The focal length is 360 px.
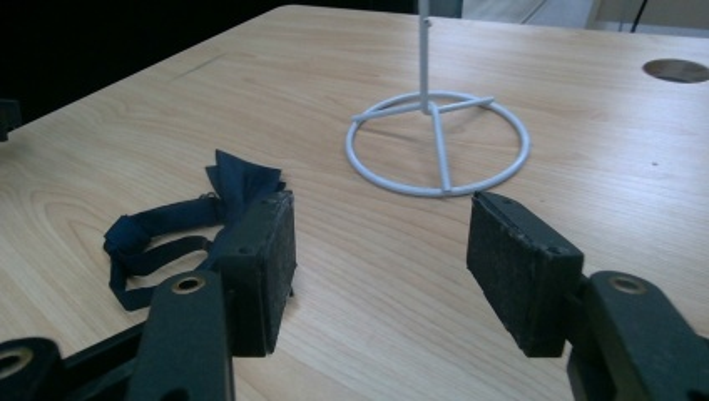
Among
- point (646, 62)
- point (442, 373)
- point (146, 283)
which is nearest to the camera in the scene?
point (442, 373)

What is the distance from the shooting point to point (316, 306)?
187 mm

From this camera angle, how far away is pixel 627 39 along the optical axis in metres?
0.375

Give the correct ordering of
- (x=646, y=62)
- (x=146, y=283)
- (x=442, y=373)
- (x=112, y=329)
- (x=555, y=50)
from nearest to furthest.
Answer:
1. (x=442, y=373)
2. (x=112, y=329)
3. (x=146, y=283)
4. (x=646, y=62)
5. (x=555, y=50)

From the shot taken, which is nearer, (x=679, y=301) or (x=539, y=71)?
(x=679, y=301)

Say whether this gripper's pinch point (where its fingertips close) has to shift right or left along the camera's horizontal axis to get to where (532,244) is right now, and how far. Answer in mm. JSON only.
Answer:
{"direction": "right", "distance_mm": 27}

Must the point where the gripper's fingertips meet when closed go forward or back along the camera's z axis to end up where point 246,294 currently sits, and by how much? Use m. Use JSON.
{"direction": "back", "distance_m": 0.042}

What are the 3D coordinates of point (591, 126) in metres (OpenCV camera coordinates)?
(0.180, -0.056, 0.273)

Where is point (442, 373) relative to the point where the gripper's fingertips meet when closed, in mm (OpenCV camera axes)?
(29, 68, 44)

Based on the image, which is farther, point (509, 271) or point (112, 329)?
point (112, 329)

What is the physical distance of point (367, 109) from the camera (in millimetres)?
327

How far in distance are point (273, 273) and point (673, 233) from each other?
0.224 meters

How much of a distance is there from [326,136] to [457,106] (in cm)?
10.6

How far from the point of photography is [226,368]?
50 millimetres

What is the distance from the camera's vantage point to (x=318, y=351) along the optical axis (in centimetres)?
17.0

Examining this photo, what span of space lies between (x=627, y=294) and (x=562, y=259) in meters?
0.011

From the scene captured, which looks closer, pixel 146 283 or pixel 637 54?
pixel 146 283

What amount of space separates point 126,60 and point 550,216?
0.950 m

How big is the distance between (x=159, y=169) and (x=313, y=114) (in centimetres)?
13.8

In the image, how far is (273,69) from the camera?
1.377ft

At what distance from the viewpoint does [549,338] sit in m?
0.074

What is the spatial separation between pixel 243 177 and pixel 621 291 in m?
0.215

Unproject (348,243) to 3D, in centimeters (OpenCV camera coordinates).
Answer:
(-0.3, 2.5, 21.6)

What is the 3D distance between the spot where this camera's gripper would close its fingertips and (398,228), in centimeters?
11.0

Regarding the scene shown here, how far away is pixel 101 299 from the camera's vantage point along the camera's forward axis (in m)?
0.205

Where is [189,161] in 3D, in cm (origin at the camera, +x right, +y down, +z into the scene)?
(-13.5, -3.2, 29.9)

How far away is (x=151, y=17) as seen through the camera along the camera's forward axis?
34.10 inches
